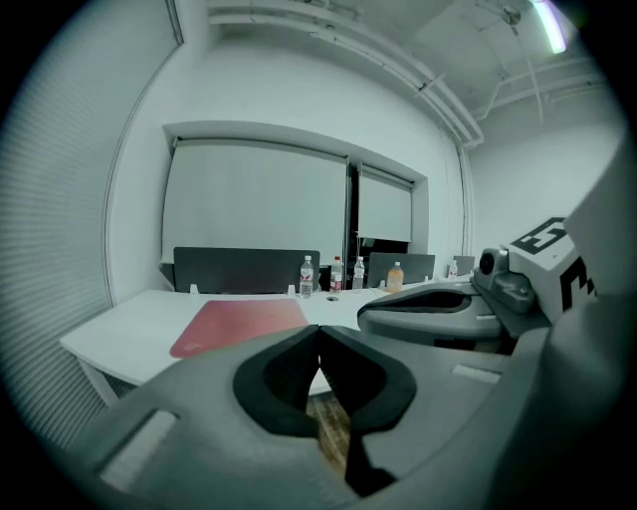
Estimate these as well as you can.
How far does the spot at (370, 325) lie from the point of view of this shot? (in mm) The spot at (370, 325) sits about 107 mm away.
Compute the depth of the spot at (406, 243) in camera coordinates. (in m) Roughly 1.460 m.
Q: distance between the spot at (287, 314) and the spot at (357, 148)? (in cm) Straight line: 117.4 cm.
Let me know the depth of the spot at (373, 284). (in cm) 99.1 cm, roughly.
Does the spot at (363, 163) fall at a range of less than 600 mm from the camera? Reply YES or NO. NO
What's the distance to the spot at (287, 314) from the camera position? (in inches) It's about 23.5 in away.
